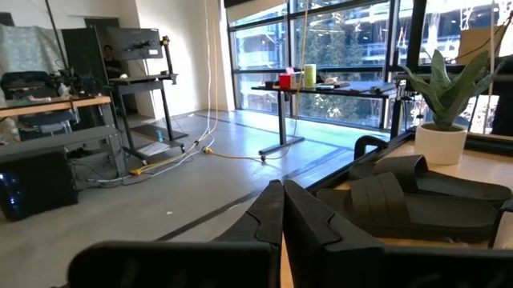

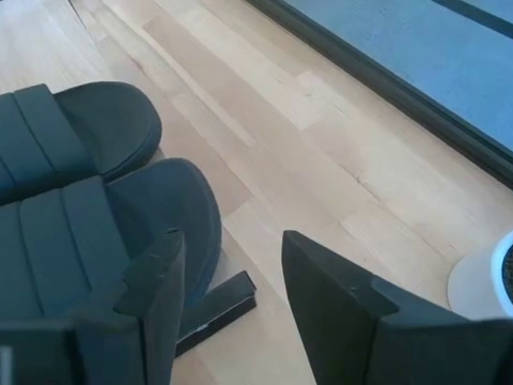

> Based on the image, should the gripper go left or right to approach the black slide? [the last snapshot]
left
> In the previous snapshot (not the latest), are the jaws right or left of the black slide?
left
